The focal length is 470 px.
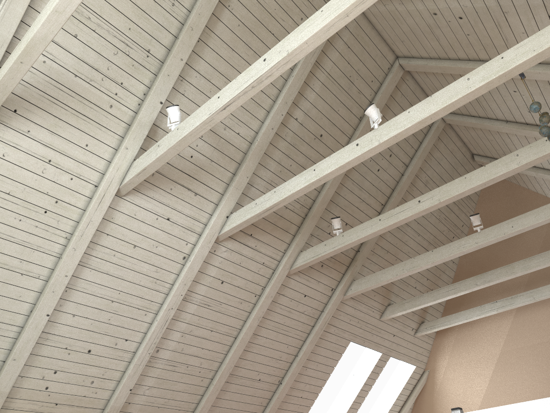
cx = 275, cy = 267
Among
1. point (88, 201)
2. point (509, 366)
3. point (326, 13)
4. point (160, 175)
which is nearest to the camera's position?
point (326, 13)

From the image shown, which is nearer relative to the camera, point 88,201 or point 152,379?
point 88,201

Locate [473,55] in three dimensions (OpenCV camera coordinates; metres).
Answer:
(1.01, -1.08, 2.40)

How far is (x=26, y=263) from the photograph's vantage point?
81.5 inches

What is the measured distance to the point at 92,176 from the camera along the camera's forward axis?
2083mm

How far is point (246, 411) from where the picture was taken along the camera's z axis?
3311mm

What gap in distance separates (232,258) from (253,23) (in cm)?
121

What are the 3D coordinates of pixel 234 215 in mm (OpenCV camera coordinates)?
(-211, -275, 2496)

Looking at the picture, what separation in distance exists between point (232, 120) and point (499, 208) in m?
2.56

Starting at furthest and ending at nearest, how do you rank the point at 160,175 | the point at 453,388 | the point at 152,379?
the point at 453,388, the point at 152,379, the point at 160,175

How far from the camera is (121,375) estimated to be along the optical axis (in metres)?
2.58

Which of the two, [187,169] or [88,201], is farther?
[187,169]

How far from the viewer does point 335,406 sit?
417cm

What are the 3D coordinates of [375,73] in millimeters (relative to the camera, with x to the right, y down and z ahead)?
(587, -1136, 2770)

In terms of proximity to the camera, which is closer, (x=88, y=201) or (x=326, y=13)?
(x=326, y=13)

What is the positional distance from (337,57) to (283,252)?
114 centimetres

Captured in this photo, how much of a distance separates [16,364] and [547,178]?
11.2ft

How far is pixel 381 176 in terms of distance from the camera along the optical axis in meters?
3.15

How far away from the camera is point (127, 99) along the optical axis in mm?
2039

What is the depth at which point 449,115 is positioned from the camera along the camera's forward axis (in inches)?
124

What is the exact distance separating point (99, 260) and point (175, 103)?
819 mm

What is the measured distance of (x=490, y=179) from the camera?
2249mm

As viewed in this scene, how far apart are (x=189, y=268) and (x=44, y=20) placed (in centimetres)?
135
